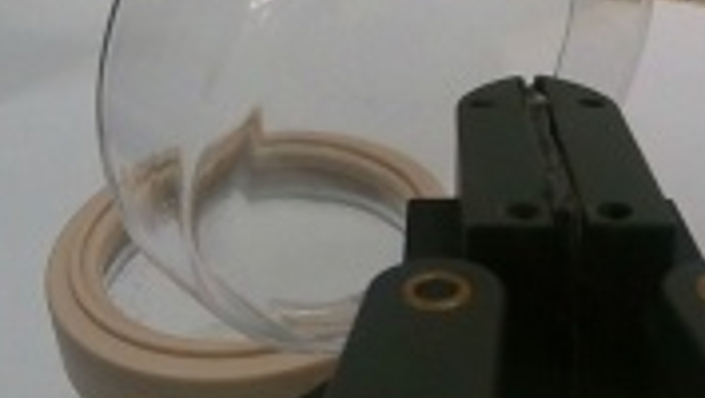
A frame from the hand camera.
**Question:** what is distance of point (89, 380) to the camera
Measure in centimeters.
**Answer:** 16 cm

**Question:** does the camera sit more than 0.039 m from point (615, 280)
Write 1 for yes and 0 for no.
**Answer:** 1

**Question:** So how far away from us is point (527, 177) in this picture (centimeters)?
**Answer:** 9 cm

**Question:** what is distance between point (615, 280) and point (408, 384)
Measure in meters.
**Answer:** 0.03 m

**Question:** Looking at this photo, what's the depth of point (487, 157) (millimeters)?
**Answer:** 94 mm

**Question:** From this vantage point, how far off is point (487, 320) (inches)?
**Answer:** 3 in

